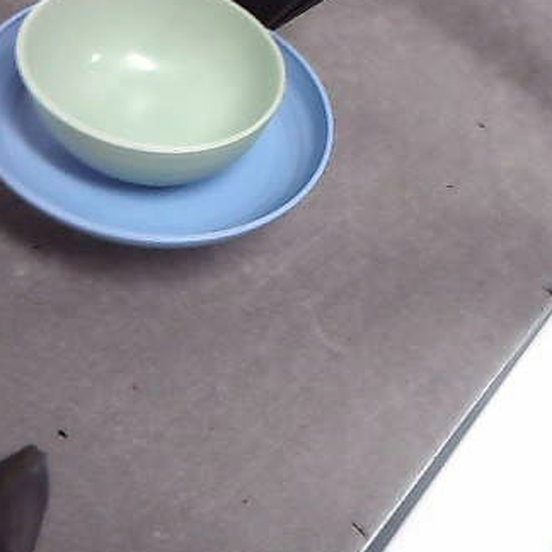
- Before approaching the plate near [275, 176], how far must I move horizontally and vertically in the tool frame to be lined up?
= Left: 4.0 centimetres; down: 3.9 centimetres
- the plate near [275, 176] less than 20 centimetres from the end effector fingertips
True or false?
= False
